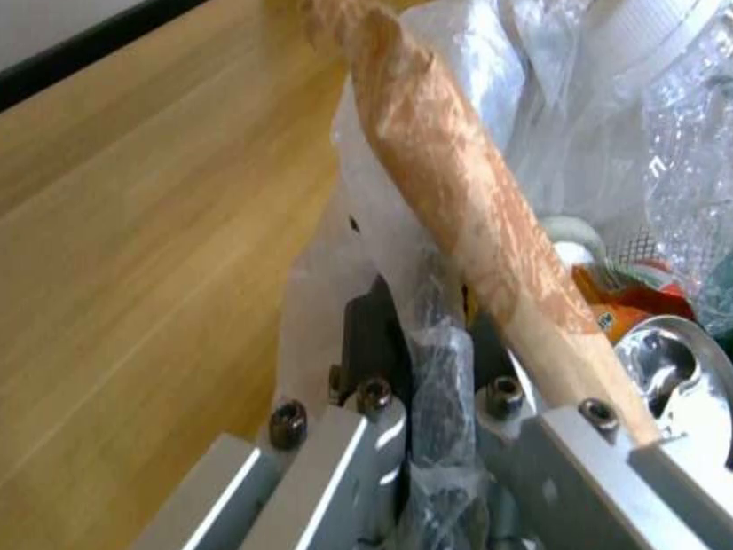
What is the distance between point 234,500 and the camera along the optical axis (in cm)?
7.7

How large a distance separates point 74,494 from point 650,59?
0.344 metres

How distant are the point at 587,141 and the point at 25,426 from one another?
350mm

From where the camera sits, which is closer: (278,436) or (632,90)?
(278,436)

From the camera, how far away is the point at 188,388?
0.309 metres

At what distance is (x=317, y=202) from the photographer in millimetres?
416

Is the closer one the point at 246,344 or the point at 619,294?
the point at 619,294

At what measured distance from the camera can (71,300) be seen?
1.076 ft

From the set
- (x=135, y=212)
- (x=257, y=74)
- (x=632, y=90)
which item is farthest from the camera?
(x=257, y=74)

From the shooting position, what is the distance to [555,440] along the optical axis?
0.080 meters

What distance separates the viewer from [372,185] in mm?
134

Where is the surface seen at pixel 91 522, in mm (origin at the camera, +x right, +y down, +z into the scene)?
(-168, 114, 259)

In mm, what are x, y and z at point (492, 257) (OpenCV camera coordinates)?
(30, -3, 104)

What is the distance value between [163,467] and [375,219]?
9.04 inches

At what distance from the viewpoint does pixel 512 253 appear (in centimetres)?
10.3

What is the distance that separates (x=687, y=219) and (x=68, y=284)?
15.56 inches

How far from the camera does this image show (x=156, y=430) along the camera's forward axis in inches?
11.50

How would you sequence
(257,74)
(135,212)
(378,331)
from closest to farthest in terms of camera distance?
(378,331) → (135,212) → (257,74)

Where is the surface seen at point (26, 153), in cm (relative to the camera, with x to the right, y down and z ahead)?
(-30.6, -8.1, 38.9)

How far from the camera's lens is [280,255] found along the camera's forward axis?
0.379 metres

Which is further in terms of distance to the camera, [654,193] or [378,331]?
[654,193]

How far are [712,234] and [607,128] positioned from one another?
0.055 m

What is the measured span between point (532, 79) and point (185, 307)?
0.285 metres
